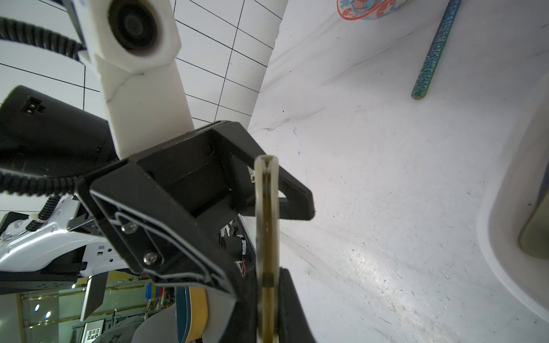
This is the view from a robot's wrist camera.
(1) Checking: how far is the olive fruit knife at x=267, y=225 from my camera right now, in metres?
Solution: About 0.079 metres.
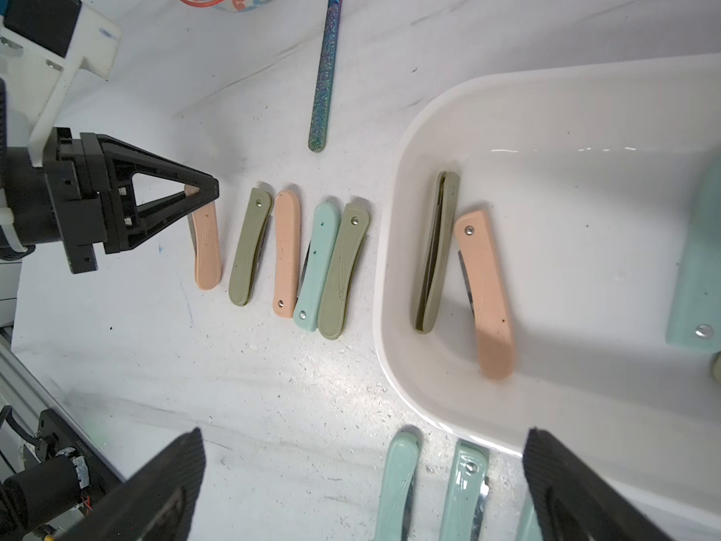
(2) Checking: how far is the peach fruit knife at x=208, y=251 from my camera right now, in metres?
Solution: About 0.317 metres.
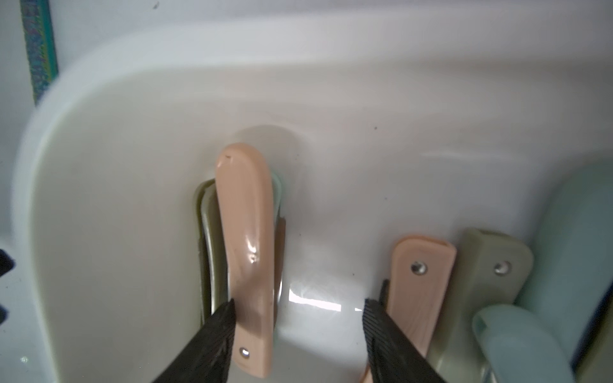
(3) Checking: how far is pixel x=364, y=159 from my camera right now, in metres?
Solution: About 0.091 metres.
